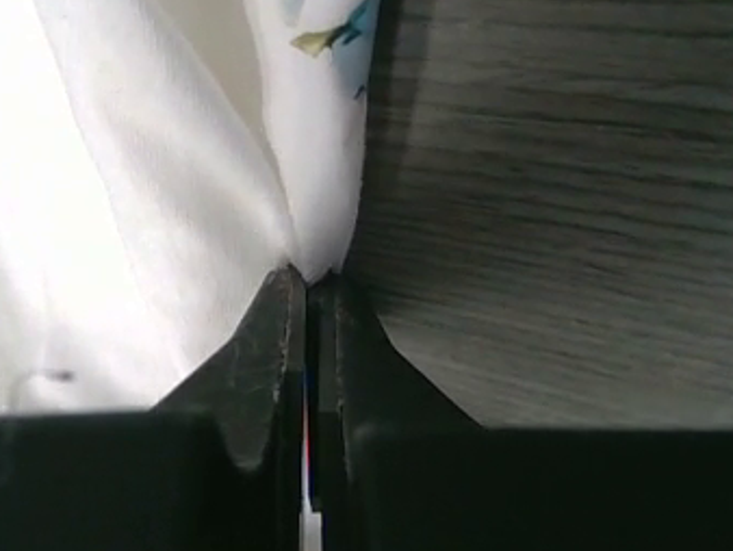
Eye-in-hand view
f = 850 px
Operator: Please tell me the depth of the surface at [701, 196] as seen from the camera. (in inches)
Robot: I'd say 4 inches.
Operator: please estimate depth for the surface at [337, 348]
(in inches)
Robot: The depth is 4 inches.
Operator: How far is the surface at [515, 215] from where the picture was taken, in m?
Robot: 0.13 meters, roughly.
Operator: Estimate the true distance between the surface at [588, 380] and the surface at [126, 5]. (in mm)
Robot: Close to 96 millimeters.
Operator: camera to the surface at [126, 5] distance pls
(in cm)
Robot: About 13 centimeters.
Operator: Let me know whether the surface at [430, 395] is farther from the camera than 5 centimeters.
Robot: yes
